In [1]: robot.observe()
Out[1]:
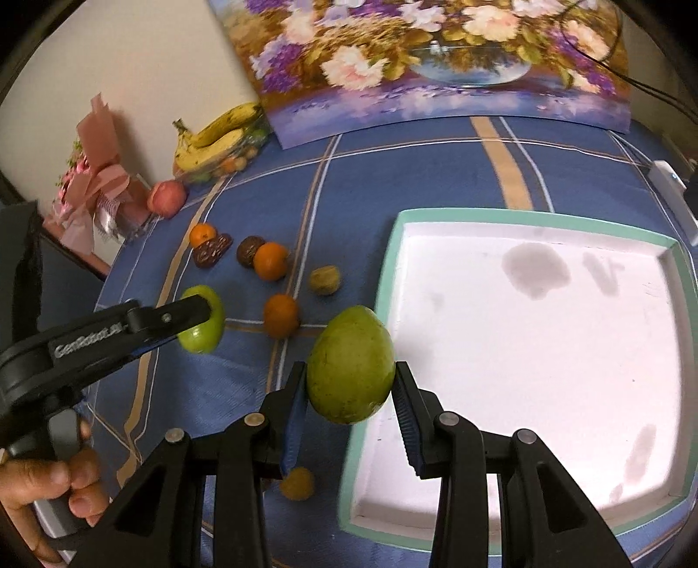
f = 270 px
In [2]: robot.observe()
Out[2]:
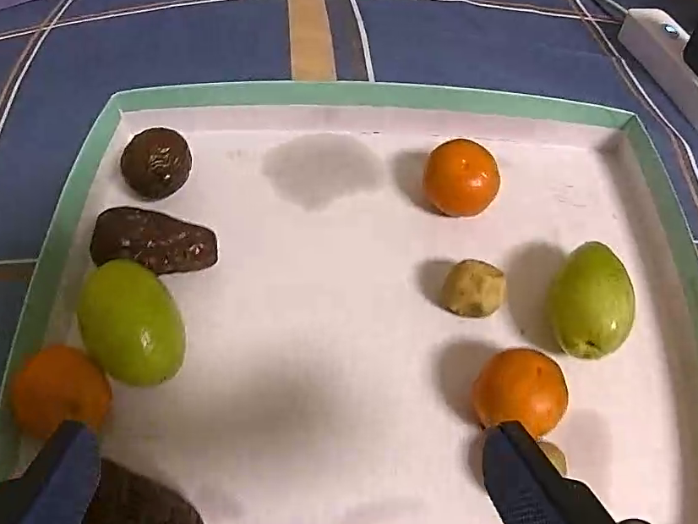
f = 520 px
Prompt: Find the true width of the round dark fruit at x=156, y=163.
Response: Approximately 4 centimeters.

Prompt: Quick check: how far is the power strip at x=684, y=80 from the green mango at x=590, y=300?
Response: Approximately 24 centimeters.

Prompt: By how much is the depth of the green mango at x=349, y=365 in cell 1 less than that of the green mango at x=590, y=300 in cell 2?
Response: 8 centimeters.

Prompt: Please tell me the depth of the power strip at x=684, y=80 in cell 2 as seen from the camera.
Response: Approximately 26 centimeters.

